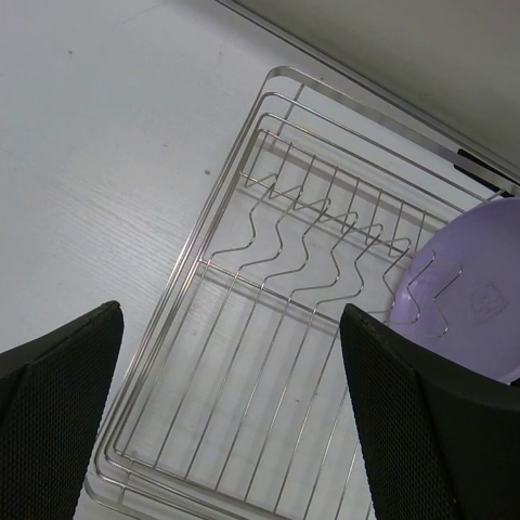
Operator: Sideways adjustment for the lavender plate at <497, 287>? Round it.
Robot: right by 0.23m
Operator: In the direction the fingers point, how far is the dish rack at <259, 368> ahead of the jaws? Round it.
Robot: about 0.11m
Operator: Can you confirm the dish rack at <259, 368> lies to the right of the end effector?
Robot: yes
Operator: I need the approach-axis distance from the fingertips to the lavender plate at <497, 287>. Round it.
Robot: about 0.15m
